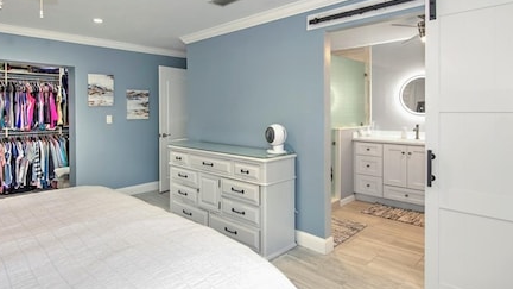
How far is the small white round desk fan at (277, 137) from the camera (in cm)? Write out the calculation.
Opposite edges: (275, 123), (275, 154)
Actual size ≈ 30.8 cm
Size in the image = 154 - 123 = 31 px
Focal length ≈ 300 px
Distance from the camera = focal length × actual size / size in the image = 300 × 30.8 / 31 = 298.1 cm
